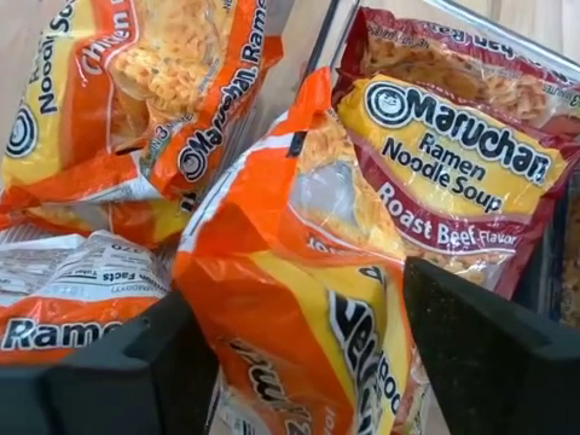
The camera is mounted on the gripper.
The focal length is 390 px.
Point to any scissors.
Not in this picture.
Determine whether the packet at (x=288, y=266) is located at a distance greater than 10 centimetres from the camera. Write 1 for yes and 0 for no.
0
